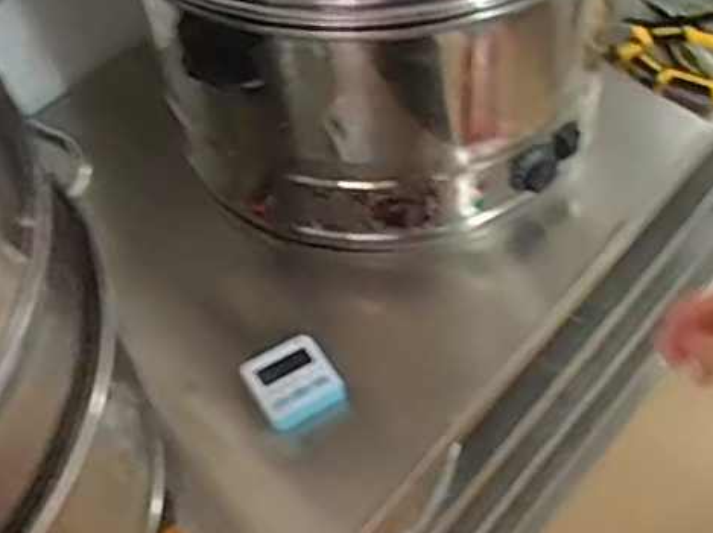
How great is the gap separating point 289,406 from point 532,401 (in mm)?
355

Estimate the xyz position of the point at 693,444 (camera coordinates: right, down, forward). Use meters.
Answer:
(0.498, 0.262, 1.330)

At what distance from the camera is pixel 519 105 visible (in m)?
0.973

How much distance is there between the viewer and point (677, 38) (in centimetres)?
107.4

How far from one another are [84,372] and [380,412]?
0.769 m

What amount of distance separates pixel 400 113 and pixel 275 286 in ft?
1.147

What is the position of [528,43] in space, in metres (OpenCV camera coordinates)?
(0.172, -0.221, 0.928)

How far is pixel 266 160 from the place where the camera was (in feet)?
3.091

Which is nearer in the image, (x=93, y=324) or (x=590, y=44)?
(x=93, y=324)

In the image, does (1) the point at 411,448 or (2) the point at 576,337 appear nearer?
(2) the point at 576,337

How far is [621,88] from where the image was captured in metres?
1.133

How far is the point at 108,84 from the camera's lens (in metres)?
1.141

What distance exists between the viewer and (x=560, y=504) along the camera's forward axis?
4.491 feet

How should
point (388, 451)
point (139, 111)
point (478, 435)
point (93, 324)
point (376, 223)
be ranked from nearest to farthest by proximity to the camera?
1. point (93, 324)
2. point (376, 223)
3. point (478, 435)
4. point (139, 111)
5. point (388, 451)

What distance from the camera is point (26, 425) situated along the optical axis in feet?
1.981

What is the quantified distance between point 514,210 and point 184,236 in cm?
45.4

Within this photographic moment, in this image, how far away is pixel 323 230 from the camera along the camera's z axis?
961 millimetres

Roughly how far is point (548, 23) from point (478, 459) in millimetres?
482

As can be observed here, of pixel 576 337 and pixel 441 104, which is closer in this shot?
pixel 441 104

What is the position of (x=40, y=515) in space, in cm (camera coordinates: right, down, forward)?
(-17.5, 13.9, 50.9)

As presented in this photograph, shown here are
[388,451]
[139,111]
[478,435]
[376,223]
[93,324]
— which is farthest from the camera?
[388,451]

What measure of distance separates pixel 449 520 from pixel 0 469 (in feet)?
1.980

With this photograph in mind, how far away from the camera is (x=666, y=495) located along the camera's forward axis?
1.362 metres
